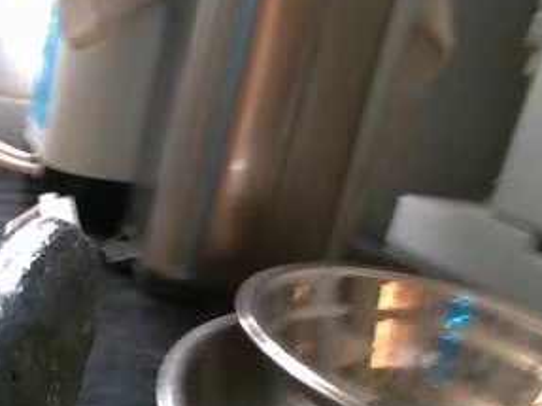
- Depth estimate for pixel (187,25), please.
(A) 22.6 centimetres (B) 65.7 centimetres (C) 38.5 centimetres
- C
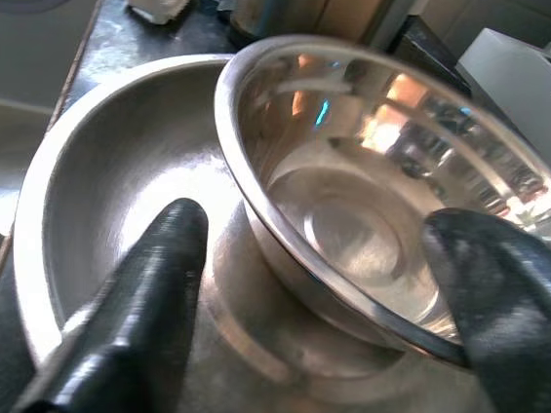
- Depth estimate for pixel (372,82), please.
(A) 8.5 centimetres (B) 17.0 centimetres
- B
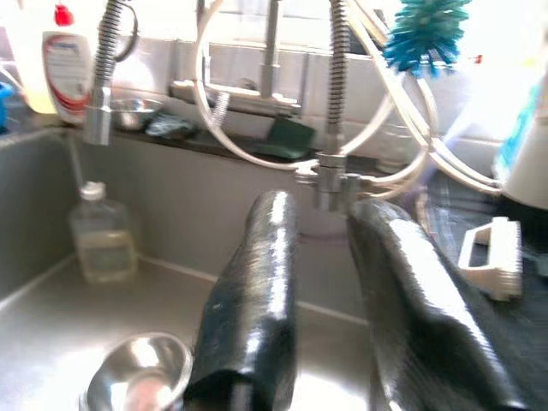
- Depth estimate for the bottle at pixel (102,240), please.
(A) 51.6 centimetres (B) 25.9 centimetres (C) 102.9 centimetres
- A
